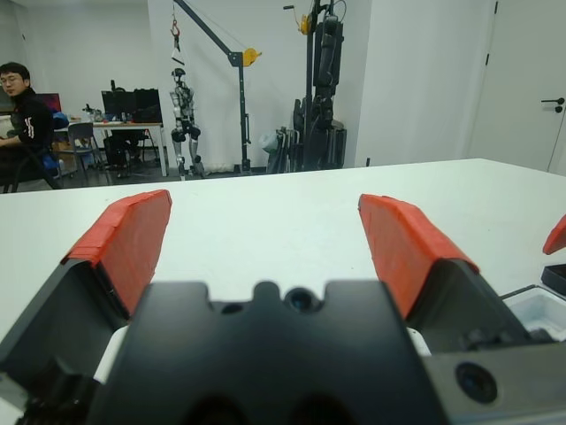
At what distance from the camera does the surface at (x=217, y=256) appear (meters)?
0.275 meters
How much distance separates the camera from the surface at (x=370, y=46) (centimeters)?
144.2 centimeters
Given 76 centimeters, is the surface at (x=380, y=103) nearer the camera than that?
no
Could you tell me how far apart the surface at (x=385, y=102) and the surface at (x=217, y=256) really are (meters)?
1.663 meters
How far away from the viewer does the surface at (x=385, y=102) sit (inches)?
61.5 inches
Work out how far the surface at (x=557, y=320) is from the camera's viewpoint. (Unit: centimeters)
18.5 centimeters
